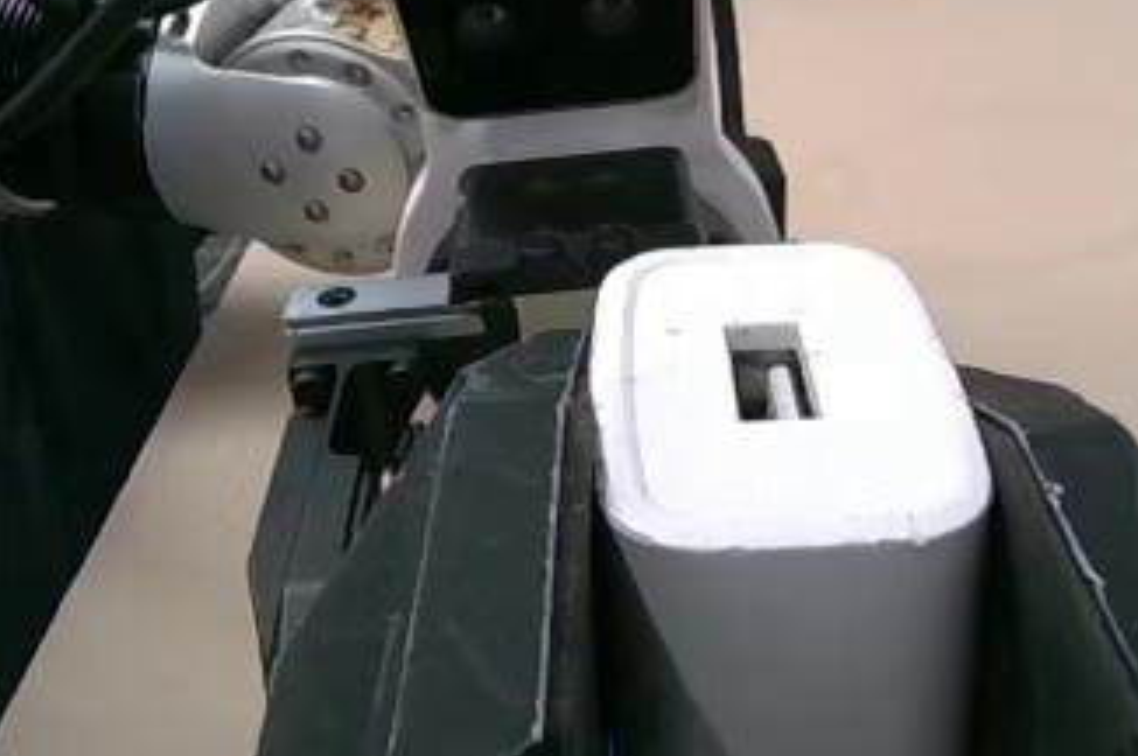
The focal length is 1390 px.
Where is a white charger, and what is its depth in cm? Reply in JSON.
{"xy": [786, 428], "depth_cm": 7.8}
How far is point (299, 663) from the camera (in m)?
0.062
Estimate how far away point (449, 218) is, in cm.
21.8
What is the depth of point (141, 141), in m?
0.305
